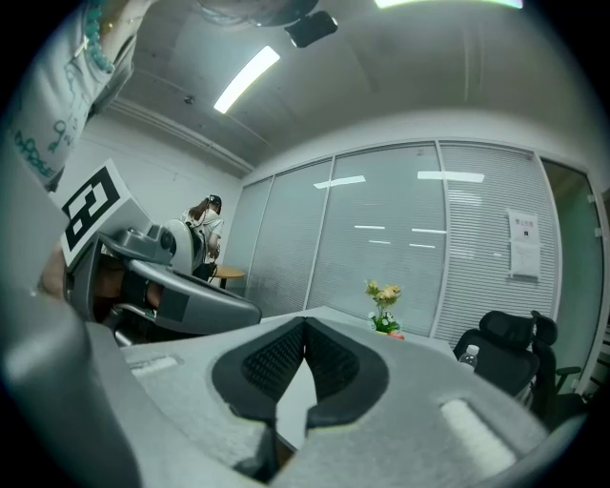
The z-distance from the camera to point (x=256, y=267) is 6.8 ft.
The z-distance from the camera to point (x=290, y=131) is 7.8 ft.
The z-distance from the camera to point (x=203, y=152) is 8.0 ft.
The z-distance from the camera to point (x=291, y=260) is 5.5 ft.
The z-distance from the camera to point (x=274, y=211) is 6.8 ft.
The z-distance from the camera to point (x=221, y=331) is 0.3 ft.
